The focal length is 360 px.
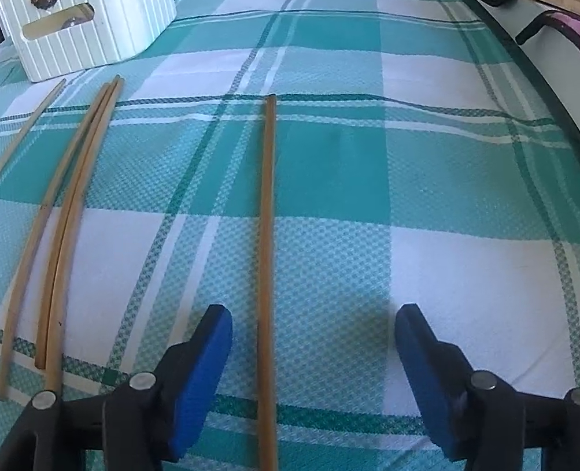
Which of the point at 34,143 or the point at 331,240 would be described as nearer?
the point at 331,240

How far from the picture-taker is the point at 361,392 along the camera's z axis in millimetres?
107

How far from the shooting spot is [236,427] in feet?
0.339

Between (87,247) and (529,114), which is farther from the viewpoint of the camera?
(529,114)

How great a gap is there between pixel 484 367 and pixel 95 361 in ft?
0.472

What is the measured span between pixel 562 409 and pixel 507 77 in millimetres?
240

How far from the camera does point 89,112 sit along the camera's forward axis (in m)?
0.215

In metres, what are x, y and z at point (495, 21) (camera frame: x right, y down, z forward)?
(0.208, -0.217, 0.269)

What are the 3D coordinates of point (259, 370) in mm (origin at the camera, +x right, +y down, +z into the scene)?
(-10, 45, 114)

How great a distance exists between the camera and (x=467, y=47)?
0.242 meters

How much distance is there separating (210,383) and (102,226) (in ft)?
0.341

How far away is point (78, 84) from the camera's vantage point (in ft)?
0.830

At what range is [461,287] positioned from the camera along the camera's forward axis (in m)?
0.124

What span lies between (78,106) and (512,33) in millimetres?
376

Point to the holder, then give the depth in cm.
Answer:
[92,3], 21.8 cm

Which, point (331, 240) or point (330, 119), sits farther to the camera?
point (330, 119)

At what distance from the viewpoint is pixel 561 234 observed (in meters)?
0.130

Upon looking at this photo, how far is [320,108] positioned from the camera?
0.197 metres
